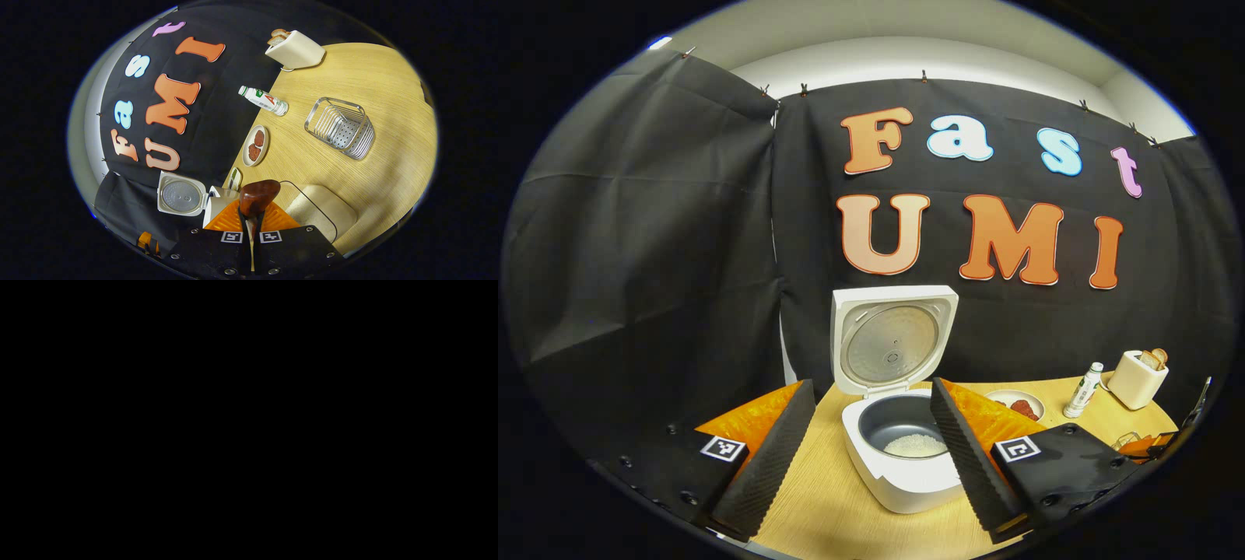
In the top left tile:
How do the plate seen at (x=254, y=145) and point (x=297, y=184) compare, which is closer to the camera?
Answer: Point (x=297, y=184)
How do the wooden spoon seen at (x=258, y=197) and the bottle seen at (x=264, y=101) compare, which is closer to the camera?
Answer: The wooden spoon
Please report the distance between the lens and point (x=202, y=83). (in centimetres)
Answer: 60.3 centimetres
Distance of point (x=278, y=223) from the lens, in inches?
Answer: 3.0 inches
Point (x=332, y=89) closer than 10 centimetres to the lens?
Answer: No
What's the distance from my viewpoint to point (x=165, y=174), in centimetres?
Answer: 41.4 centimetres
